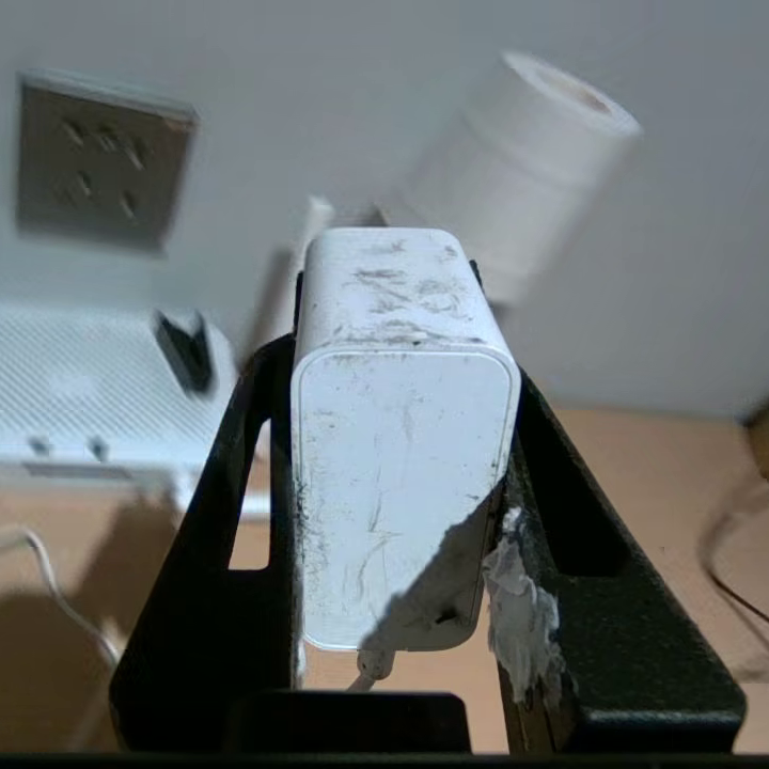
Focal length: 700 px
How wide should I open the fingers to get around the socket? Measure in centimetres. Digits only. 8.6
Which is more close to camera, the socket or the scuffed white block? scuffed white block
